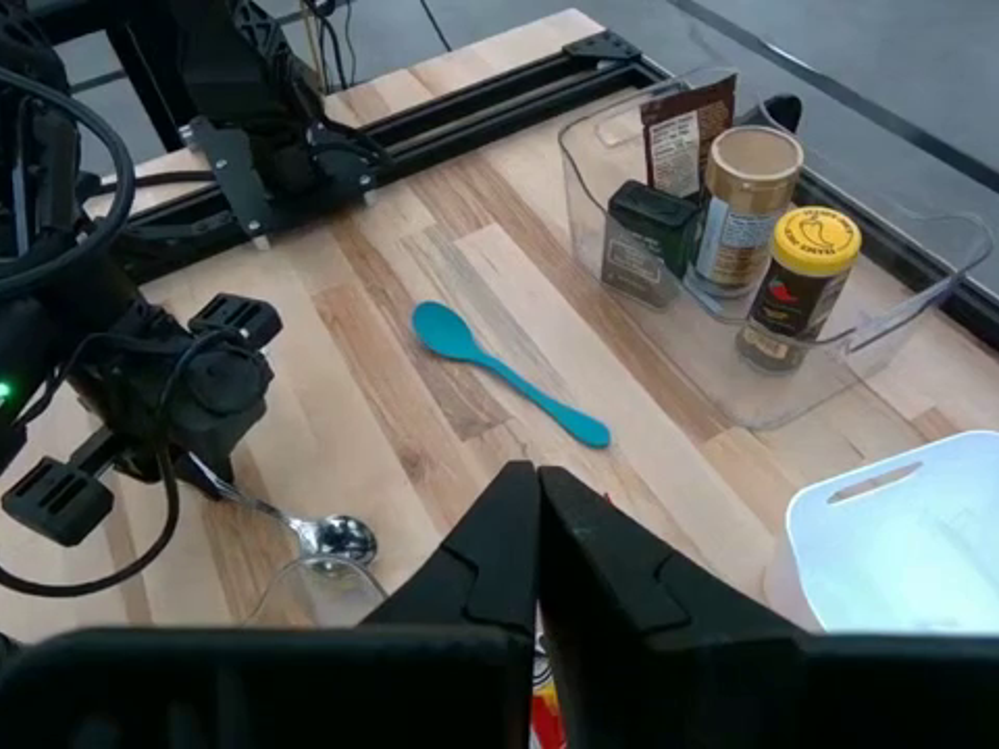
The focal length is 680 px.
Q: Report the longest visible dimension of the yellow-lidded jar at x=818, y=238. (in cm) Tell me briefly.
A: The longest side of the yellow-lidded jar at x=818, y=238 is approximately 11.4 cm.
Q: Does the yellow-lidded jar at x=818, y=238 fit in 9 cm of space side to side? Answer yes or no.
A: Yes.
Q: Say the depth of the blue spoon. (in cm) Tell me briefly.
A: The blue spoon sits 51.6 cm from the camera.
